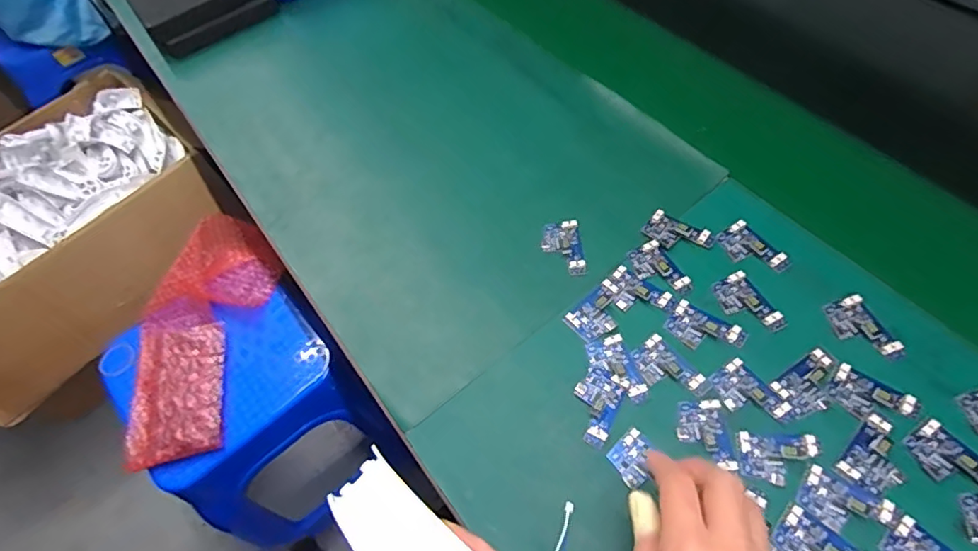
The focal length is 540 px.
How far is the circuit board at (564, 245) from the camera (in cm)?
49.4
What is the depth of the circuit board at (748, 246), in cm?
47.3
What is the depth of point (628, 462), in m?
0.395
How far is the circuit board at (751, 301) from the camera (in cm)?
44.6
